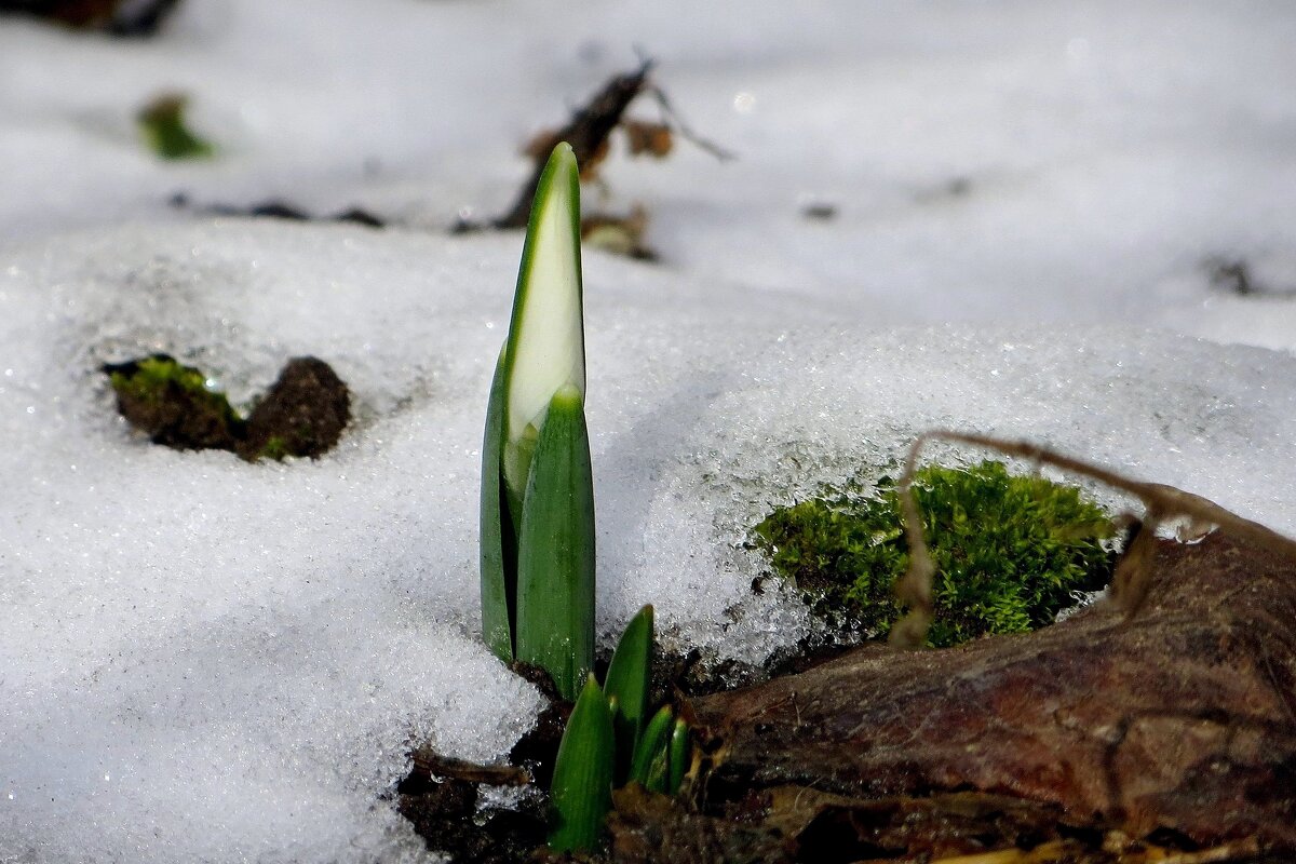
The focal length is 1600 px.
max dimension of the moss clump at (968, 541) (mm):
55
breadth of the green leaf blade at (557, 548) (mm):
10
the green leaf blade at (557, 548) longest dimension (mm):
41
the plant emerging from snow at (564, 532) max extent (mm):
92
